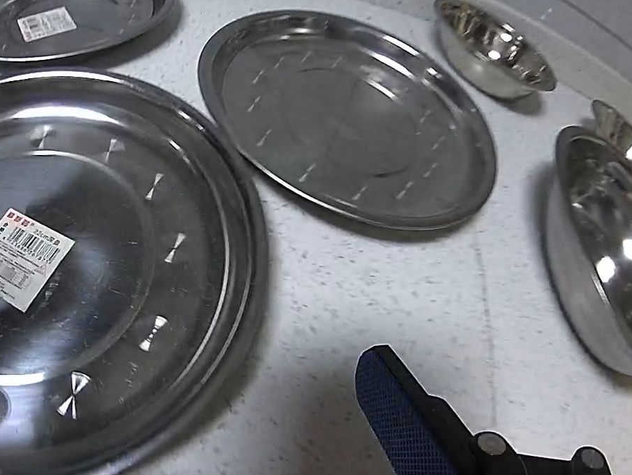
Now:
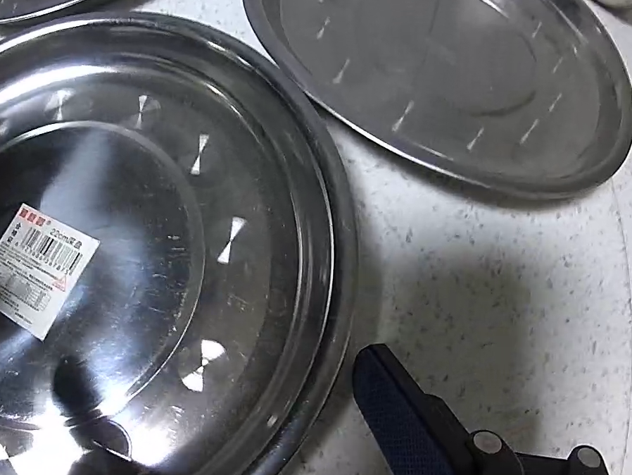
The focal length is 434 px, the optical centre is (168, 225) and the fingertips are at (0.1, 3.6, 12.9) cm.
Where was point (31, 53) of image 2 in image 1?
[20, 91]
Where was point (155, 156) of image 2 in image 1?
[120, 184]
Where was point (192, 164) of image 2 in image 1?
[147, 193]
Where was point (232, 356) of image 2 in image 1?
[174, 327]
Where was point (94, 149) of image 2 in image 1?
[71, 174]
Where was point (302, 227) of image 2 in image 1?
[229, 244]
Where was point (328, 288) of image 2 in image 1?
[245, 285]
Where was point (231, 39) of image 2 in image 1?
[186, 105]
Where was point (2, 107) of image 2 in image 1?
out of view
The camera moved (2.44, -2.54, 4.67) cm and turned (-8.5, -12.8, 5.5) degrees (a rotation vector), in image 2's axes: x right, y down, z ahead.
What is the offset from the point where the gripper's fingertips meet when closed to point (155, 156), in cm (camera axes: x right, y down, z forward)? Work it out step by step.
Same point in image 1: (120, 184)
Lens distortion: small
With the camera's turn undone = (120, 184) rotated by (8.5, 12.8, -5.5) degrees = (210, 118)
Parallax in x = 210 - 155 = 55 px
Pixels from centre = 210 - 168 = 42 px
Depth = (focal length * move right - pixels from centre * move ahead) / parallax = (434 * 2.44 - 42 * 4.67) / 55 = (1058.96 - 196.14) / 55 = 862.82 / 55 = 15.7 cm
Right of the camera = (x - centre x) * depth / focal length = (155 - 168) * 15.7 / 434 = -0.5 cm
Down from the camera = (y - centre y) * depth / focal length = (156 - 225) * 15.7 / 434 = -2.5 cm
Offset = (right, down, depth) - fingertips = (-0.5, -2.5, 15.7) - (0.1, 3.6, 12.9) = (-0.6, -6.1, 2.8) cm
If I closed now, would that point be between the fingertips? no
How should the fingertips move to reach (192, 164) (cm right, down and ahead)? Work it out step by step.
Same point in image 1: (147, 193)
Lens distortion: small
With the camera's turn undone = (147, 193) rotated by (8.5, 12.8, -5.5) degrees = (239, 123)
Parallax in x = 239 - 192 = 47 px
Pixels from centre = 239 - 168 = 71 px
Depth = (focal length * move right - pixels from centre * move ahead) / parallax = (434 * 2.44 - 71 * 4.67) / 47 = (1058.96 - 331.57) / 47 = 727.39 / 47 = 15.5 cm
Right of the camera = (x - centre x) * depth / focal length = (192 - 168) * 15.5 / 434 = 0.9 cm
Down from the camera = (y - centre y) * depth / focal length = (164 - 225) * 15.5 / 434 = -2.2 cm
Offset = (right, down, depth) - fingertips = (0.9, -2.2, 15.5) - (0.1, 3.6, 12.9) = (0.8, -5.8, 2.6) cm
If I closed now, would that point be between the fingertips? no
